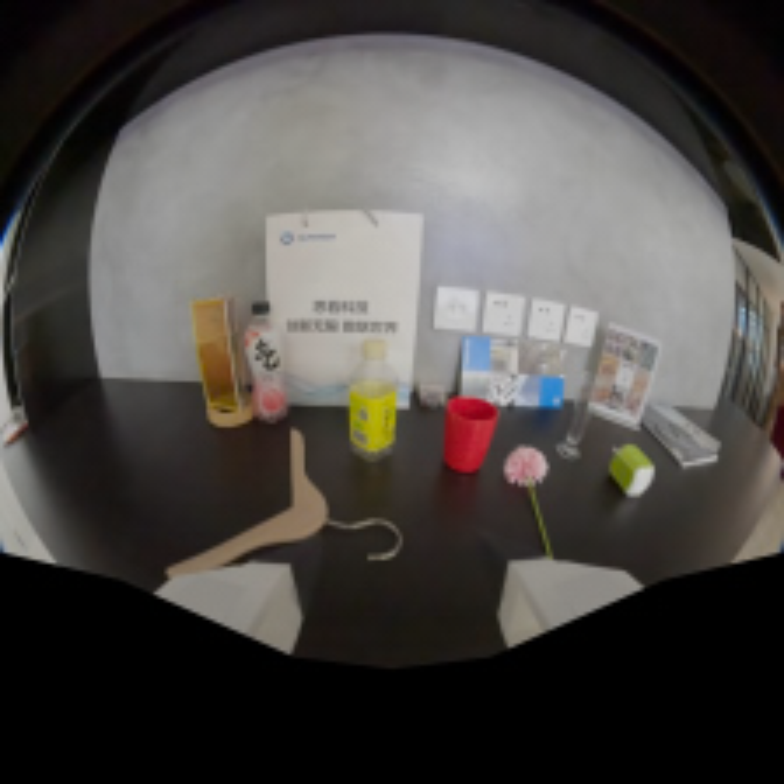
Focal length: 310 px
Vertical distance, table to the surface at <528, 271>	283 millimeters
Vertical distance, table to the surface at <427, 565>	0 millimeters
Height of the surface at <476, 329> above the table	147 millimeters
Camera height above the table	278 millimeters
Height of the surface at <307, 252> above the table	284 millimeters
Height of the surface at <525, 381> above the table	51 millimeters
